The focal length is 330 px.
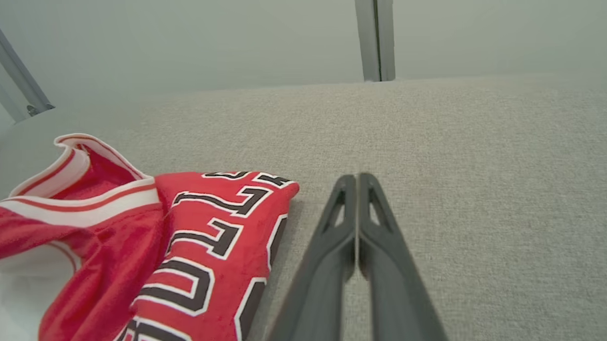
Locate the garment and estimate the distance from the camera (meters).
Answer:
[139, 264], 0.203 meters

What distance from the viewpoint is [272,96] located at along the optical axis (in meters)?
0.454

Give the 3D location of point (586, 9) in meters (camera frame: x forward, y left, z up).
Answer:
(0.520, -0.515, 0.294)

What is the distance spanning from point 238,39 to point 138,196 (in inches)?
24.87

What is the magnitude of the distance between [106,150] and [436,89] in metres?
0.352

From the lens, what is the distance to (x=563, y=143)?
0.258 m

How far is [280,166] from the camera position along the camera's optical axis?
309mm

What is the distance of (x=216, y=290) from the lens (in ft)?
0.606

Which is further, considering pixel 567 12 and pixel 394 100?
pixel 567 12

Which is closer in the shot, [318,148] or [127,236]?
[127,236]

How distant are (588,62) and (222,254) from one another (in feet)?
2.487

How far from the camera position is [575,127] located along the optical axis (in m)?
0.271

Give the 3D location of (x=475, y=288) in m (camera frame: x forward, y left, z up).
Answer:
(0.184, -0.101, -0.070)

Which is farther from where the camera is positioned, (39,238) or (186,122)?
(186,122)

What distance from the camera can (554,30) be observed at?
558 millimetres

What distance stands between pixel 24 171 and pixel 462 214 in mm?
481

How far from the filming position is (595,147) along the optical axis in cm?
24.6

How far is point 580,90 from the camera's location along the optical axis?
0.325 m
